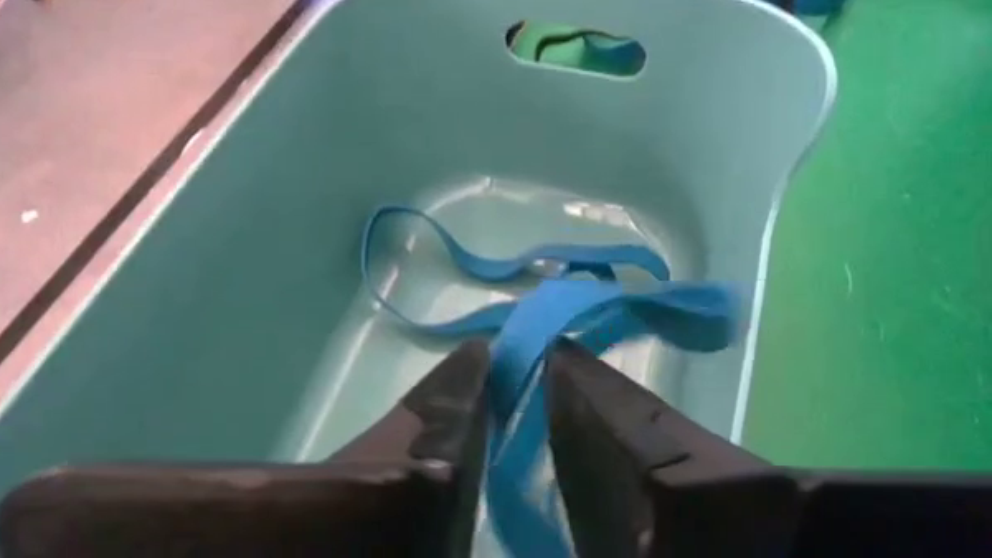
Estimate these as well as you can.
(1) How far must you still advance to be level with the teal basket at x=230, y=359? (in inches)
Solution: The teal basket at x=230, y=359: 3.2 in.
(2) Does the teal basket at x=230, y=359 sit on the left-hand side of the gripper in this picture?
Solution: yes
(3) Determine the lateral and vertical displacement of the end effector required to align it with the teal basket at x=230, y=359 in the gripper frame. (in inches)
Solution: It's 4.0 in to the left and 1.8 in down.
